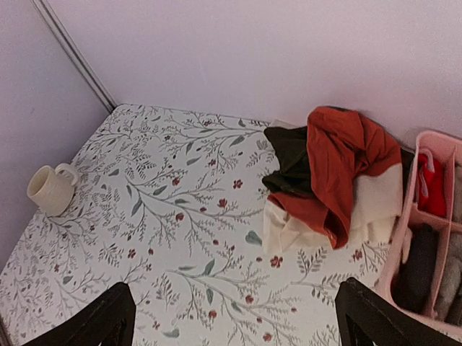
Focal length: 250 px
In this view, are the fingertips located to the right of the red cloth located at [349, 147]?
No.

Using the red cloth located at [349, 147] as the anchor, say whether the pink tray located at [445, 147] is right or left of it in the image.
Right.

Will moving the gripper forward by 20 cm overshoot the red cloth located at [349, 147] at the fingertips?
No.

